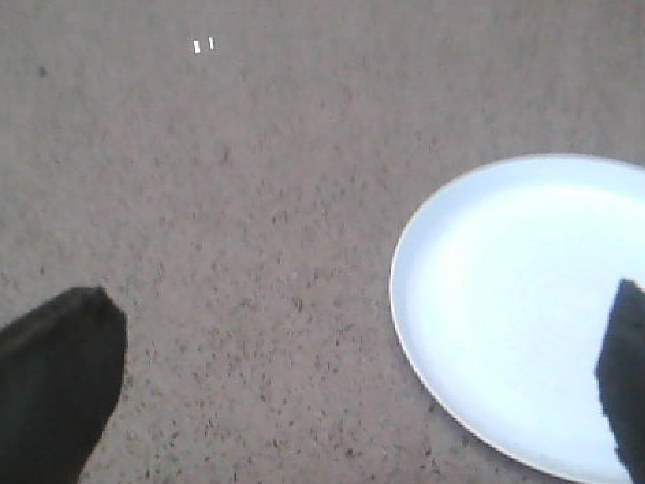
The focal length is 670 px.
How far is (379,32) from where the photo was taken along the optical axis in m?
0.503

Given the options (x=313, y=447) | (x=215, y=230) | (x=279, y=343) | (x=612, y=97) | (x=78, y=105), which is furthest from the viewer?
(x=78, y=105)

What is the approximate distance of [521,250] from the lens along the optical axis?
356mm

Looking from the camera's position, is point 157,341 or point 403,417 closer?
point 403,417

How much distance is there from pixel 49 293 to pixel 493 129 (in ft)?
0.907

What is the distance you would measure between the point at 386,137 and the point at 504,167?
84 millimetres

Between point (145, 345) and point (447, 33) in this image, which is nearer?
point (145, 345)

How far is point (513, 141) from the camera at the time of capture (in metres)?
0.411

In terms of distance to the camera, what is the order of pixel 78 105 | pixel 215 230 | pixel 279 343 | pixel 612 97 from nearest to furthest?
pixel 279 343 → pixel 215 230 → pixel 612 97 → pixel 78 105

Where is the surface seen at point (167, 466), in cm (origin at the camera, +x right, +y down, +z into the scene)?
(-6.6, 9.5, 30.2)

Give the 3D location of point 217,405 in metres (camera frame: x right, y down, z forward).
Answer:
(-0.047, 0.074, 0.317)

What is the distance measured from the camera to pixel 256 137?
43.5 cm

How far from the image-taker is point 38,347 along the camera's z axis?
0.085m

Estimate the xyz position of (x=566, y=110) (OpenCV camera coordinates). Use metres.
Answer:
(0.159, -0.086, 0.425)

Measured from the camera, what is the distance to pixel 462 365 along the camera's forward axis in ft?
1.037

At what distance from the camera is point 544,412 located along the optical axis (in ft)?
0.981

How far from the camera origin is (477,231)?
367mm

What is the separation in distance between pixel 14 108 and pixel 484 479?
1.286ft

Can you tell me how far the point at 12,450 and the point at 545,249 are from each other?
1.035ft

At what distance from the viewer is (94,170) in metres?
0.429

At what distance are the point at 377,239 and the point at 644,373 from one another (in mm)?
283

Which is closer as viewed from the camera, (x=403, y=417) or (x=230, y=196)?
(x=403, y=417)

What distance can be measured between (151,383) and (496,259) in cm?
18.4
